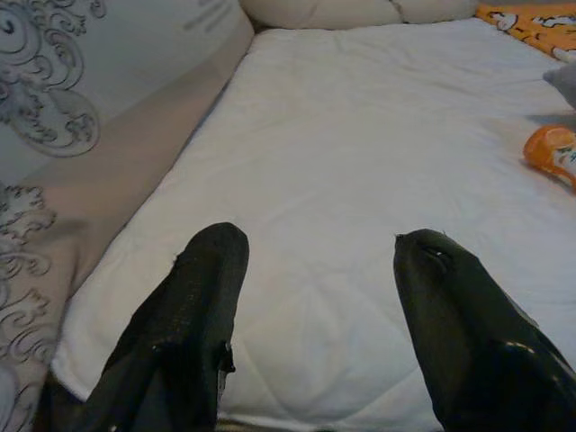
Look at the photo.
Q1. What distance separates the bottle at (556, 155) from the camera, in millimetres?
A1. Roughly 423 mm

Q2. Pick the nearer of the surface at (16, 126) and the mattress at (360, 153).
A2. The surface at (16, 126)

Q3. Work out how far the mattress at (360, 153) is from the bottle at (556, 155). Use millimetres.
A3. Roughly 229 mm

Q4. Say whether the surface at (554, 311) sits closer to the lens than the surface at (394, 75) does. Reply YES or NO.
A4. YES

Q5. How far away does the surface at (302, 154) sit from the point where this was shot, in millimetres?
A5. Roughly 510 mm

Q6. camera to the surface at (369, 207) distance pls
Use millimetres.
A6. Roughly 413 mm

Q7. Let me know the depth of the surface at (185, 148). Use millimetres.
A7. Roughly 542 mm

